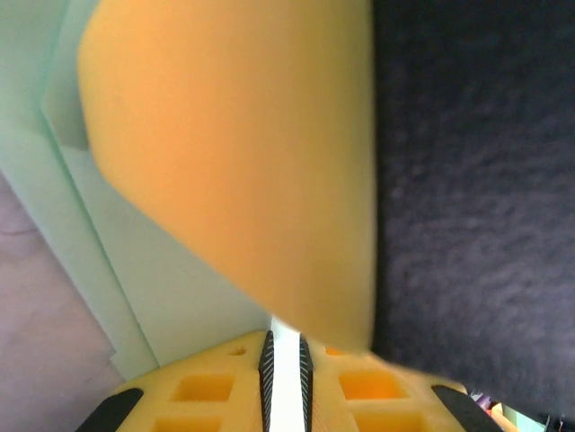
The surface at (145, 319) and the surface at (225, 132): which of them is farther from the lens? Tell me briefly. -> The surface at (145, 319), I'd say.
Does the gap between the lens and the surface at (190, 332) exceed 11 centimetres? -> no
Say the depth of the surface at (137, 283). Report lengths in centimeters. Tell me briefly. -> Somewhere near 6.3 centimetres.
Which is nearer to us in this shot, the surface at (159, 286) or the surface at (282, 344)? Tell me briefly. -> The surface at (159, 286), I think.
what is distance of the surface at (48, 219) to the camera
Report lengths in centimeters. Tell me briefly. -> About 5.0 centimetres.
How long would a straight line from the surface at (48, 219) to the surface at (145, 319) be? Report lengths in centimeters. Tell me briefly. -> 2.6 centimetres
What's the spatial distance between the surface at (225, 132) and the surface at (159, 286)? Report lengths in centimeters. Tell me briefly. -> Roughly 5.0 centimetres in a straight line.
